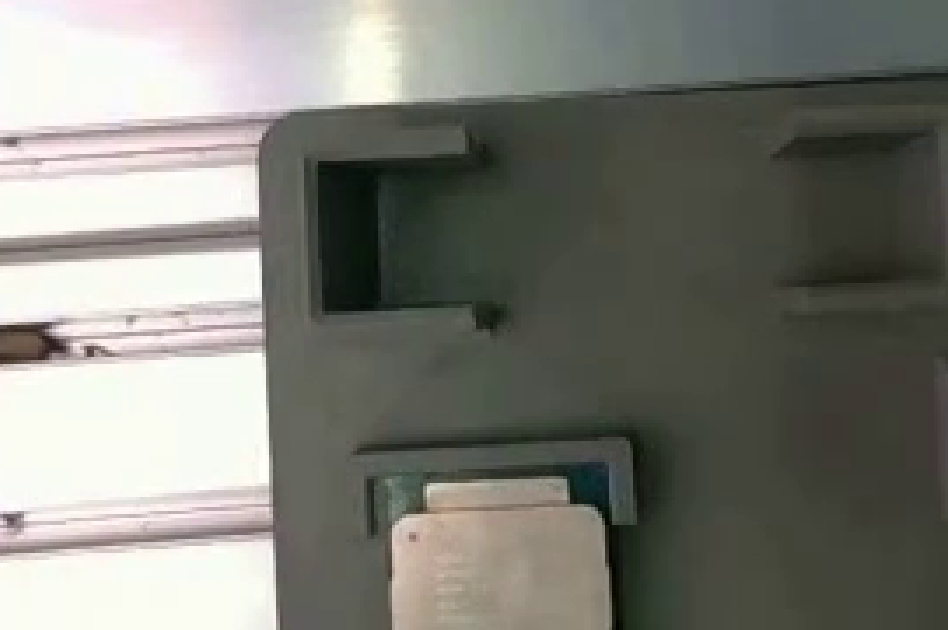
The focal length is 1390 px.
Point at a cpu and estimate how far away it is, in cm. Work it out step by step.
Pixel: (501, 610)
Endpoints: (393, 609), (610, 609)
Span in pixels = 610 − 393 = 217 px
Real span ≈ 4.3 cm
Depth = focal length × real span ÷ span in pixels = 1390 × 4.3 ÷ 217 = 27.5 cm
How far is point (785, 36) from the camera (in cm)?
30.4
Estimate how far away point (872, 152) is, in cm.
29.1
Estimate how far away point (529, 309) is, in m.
0.293
